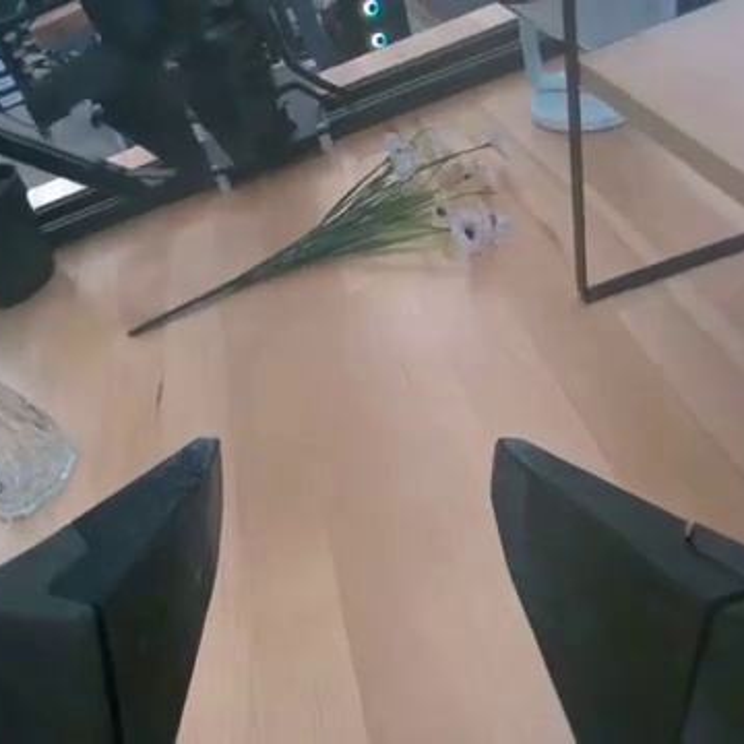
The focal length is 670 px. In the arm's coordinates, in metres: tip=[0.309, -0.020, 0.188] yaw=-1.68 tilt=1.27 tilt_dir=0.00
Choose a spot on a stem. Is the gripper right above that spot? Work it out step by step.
Stem: at (331, 224)
Going straight down, the gripper lands: below the image
Error right in the image ≈ -0.039 m
Error up in the image ≈ 0.410 m
Image right, in the arm's axes = (cos(yaw), sin(yaw)) = (cos(-1.68), sin(-1.68)) = (-0.109, -0.994)
Image up, in the arm's axes = (-sin(yaw), cos(yaw)) = (0.994, -0.109)
Move = error right × image right + error up × image up = -0.039 × (-0.109, -0.994) + 0.410 × (0.994, -0.109) = (0.412, -0.006) m
New position = tip + move = (0.309, -0.020) + (0.412, -0.006) = (0.721, -0.026) m
Distance to move = √(0.412² + (-0.006)²) = 0.412 m
Lined up (within 0.02 m)? 0.412 ≥ 0.02, so no
